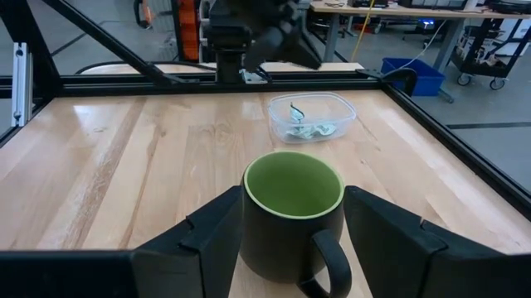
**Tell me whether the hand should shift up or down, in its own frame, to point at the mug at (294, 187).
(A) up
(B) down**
B

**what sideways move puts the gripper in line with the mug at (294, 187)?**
Right 1.6cm

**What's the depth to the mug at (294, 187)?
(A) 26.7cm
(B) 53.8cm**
A

